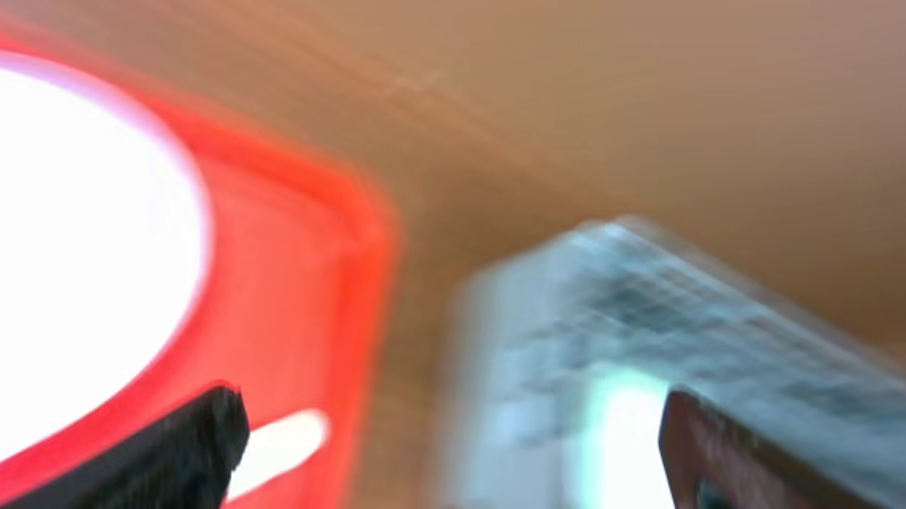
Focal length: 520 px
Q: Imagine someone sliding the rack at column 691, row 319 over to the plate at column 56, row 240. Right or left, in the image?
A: Left.
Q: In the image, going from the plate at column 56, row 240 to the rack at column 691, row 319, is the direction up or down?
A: Down.
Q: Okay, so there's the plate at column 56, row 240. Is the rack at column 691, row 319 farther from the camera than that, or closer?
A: Farther.
